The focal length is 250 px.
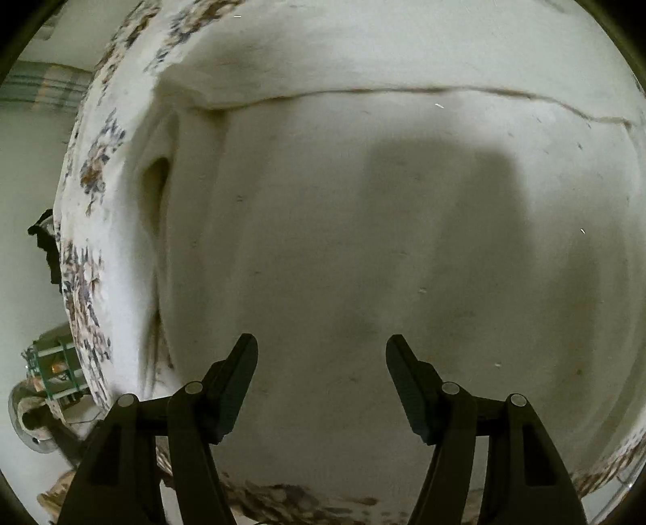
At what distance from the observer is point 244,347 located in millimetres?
106

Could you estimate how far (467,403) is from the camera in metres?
0.059

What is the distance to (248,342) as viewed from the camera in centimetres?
11.0

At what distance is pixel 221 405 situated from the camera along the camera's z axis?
0.224 ft

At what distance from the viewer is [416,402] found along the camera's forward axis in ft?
0.241

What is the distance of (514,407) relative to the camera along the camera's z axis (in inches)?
2.11
